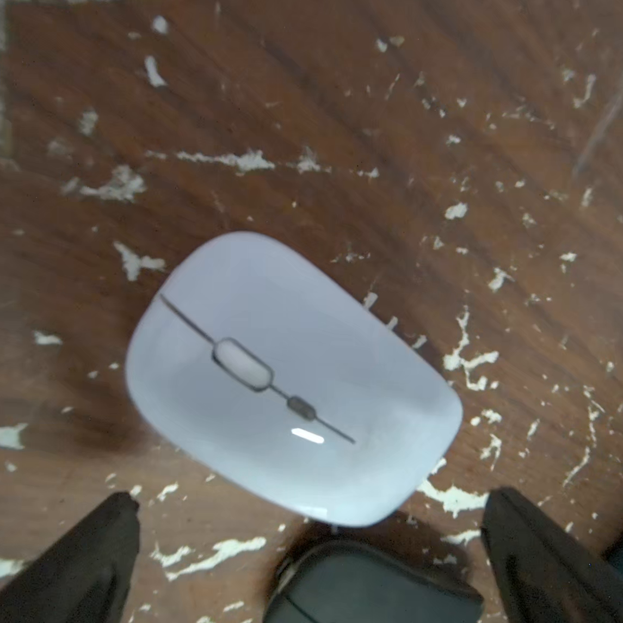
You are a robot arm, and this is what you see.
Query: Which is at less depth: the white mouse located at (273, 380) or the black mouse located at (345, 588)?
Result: white mouse
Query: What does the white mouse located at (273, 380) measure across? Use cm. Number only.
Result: 5.6
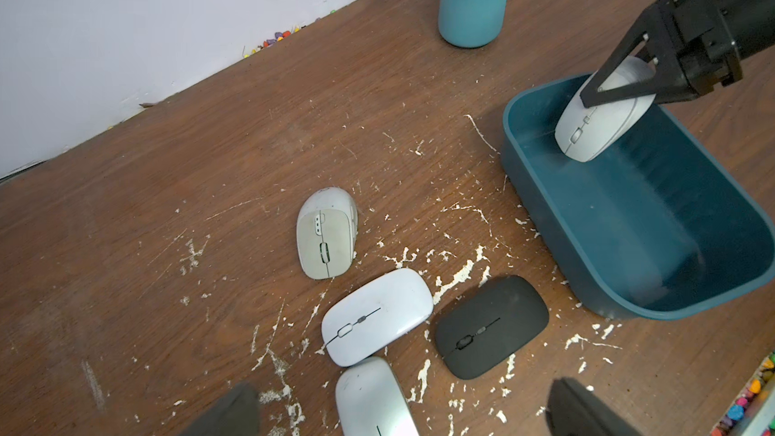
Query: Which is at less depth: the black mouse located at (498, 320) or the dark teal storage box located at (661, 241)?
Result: black mouse
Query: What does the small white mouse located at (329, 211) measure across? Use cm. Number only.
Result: 6.3
